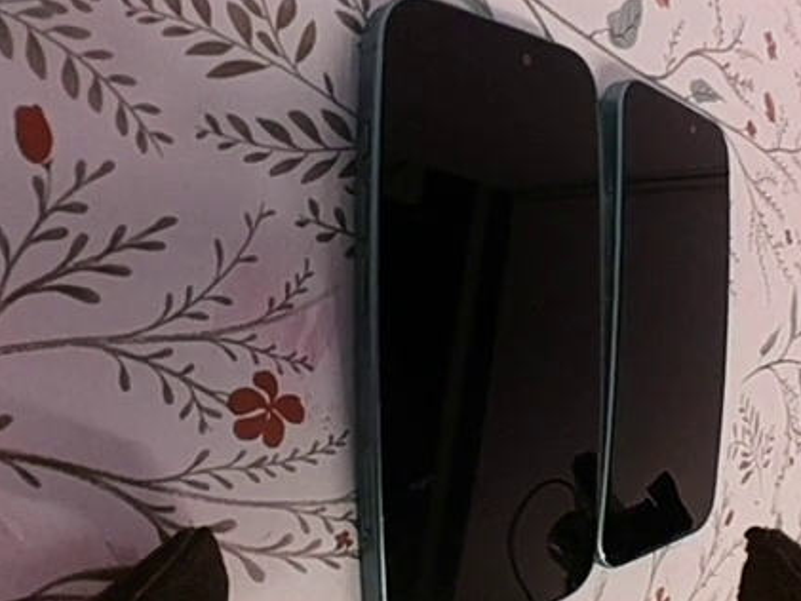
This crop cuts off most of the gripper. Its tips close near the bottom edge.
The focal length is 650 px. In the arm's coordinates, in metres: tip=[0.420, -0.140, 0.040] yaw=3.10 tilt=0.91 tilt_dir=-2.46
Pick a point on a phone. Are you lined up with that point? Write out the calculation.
Phone: at (476, 130)
Where the gripper would land if it went straight down: (357, 522)
Error right in the image: about 0.026 m
Error up in the image: about 0.082 m
Image right, in the arm's axes = (cos(yaw), sin(yaw)) = (cos(3.10), sin(3.10)) = (-0.999, 0.042)
Image up, in the arm's axes = (-sin(yaw), cos(yaw)) = (-0.042, -0.999)
Move = error right * image right + error up * image up = 0.026 * (-0.999, 0.042) + 0.082 * (-0.042, -0.999) = (-0.029, -0.081) m
Goal = tip + move = (0.420, -0.140) + (-0.029, -0.081) = (0.391, -0.221) m
Distance to move = sqrt((-0.029)^2 + (-0.081)^2) = 0.086 m
Lined up (within 0.02 m)? 0.086 >= 0.02, so no
